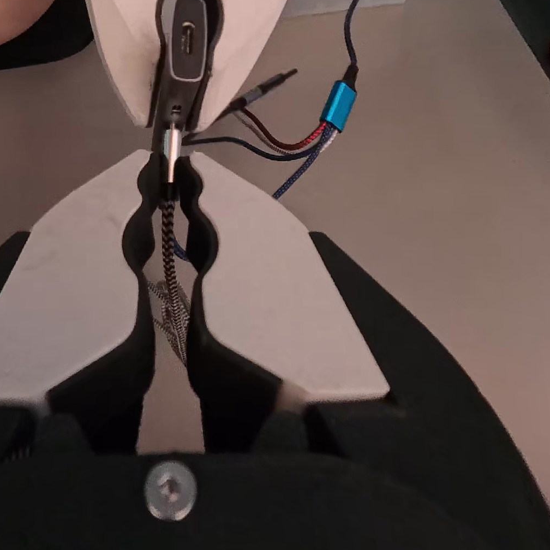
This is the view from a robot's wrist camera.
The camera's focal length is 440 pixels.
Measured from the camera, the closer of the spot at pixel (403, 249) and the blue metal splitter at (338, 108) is the blue metal splitter at (338, 108).
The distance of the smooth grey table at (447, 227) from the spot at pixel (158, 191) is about thirty centimetres.
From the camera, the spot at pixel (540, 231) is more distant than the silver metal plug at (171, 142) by twenty-six centimetres.
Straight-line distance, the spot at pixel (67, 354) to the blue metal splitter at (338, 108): twenty-three centimetres.
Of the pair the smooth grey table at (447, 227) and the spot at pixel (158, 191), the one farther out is the smooth grey table at (447, 227).
